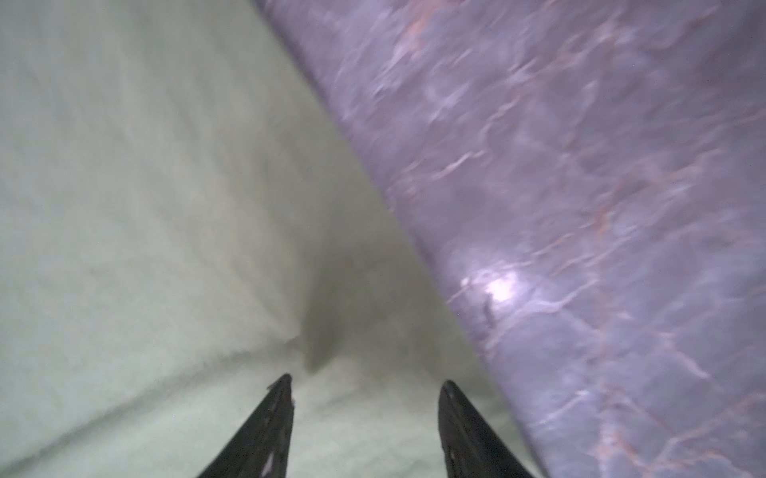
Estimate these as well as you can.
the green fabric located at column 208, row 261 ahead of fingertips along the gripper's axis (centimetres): 3.0
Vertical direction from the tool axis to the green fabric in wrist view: up
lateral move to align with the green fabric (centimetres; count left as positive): 6.1
